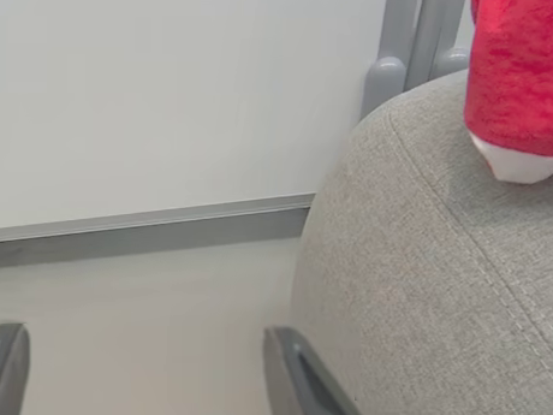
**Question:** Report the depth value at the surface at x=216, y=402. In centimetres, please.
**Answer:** It's roughly 58.1 centimetres from the lens.

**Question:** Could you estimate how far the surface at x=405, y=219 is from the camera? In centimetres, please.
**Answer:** 32.4 centimetres or so.

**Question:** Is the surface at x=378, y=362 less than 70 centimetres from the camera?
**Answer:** Yes.

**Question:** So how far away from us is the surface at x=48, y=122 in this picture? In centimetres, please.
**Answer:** That's 61.4 centimetres.

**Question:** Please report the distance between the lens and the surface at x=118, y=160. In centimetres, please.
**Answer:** I'd estimate 66.0 centimetres.

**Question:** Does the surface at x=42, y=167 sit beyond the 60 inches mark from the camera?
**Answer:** No.

